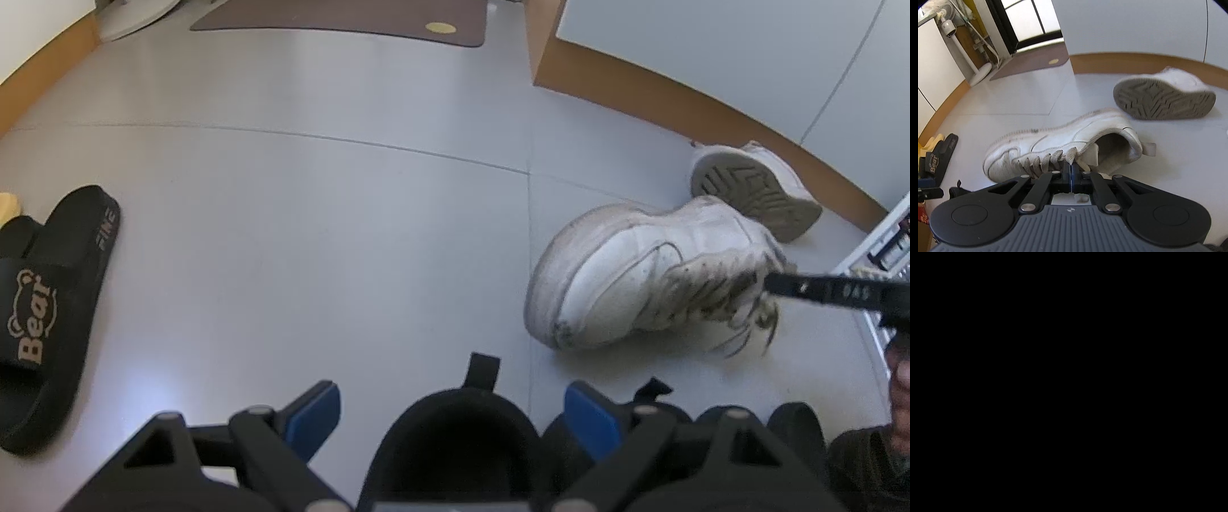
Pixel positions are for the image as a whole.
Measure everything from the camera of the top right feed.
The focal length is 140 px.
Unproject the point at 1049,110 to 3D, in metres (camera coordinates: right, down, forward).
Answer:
(-0.071, -0.068, 0.440)

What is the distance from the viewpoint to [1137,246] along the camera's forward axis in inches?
1.33

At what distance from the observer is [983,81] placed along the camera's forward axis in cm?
90.4

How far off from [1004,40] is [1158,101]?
1.252m

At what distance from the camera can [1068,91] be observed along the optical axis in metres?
0.480

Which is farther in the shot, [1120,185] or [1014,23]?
[1014,23]

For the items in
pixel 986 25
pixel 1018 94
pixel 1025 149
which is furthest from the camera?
pixel 986 25

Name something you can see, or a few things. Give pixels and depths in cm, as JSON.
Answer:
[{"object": "scuffed white sneaker", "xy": [1053, 143], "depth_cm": 17.8}]

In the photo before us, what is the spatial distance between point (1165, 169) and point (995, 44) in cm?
145.1

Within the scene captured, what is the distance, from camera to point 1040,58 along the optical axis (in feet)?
2.612

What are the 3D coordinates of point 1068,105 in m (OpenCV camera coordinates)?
(-0.010, -0.082, 0.431)

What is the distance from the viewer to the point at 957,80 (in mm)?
792

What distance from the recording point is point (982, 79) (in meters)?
0.942

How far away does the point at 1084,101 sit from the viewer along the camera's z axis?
0.425m

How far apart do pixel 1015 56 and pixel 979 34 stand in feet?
1.349

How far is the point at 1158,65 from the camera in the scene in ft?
1.251

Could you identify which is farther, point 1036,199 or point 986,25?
point 986,25

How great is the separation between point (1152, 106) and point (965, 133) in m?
0.700
